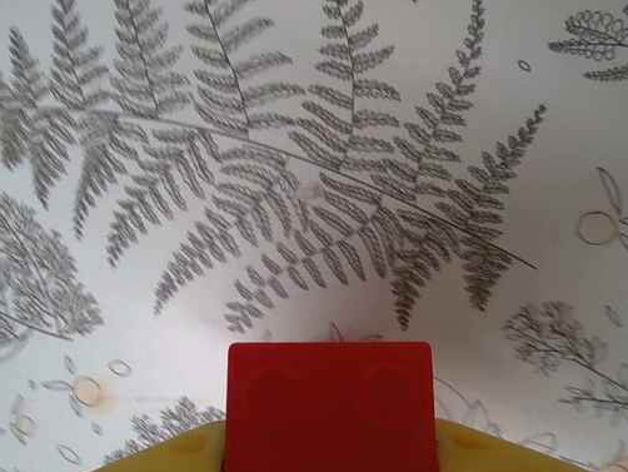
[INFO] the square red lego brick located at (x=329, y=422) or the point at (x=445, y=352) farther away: the point at (x=445, y=352)
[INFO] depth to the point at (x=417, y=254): 12 cm
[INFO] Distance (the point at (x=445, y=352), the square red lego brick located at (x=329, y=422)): 6 cm
